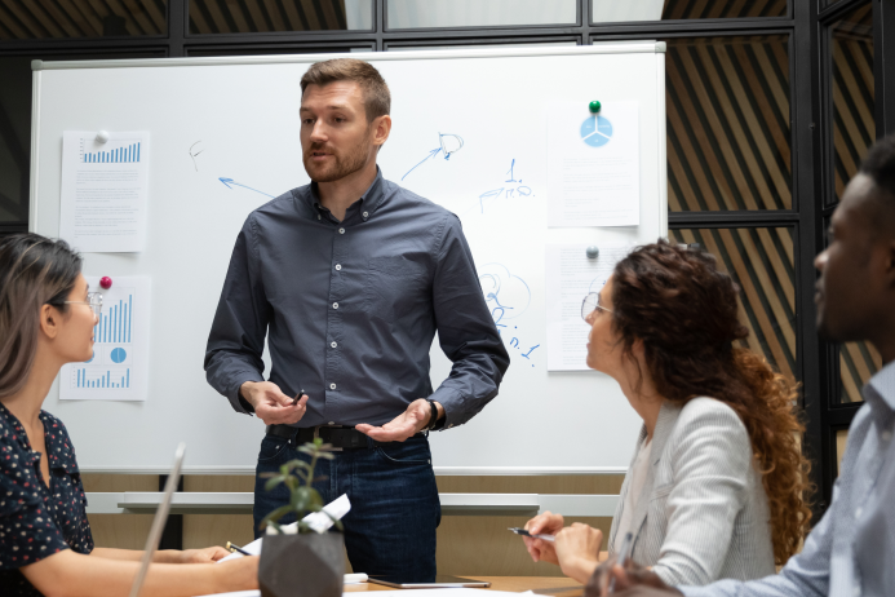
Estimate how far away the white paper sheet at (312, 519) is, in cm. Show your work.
Edge pixels: (219, 563), (348, 497)
Actual size ≈ 19.3 cm
Size in pixels = sqrt((348 - 219)^2 + (563 - 497)^2) = 145 px
Focal length ≈ 970 px
Distance = focal length * actual size / size in pixels = 970 * 19.3 / 145 = 129.1 cm
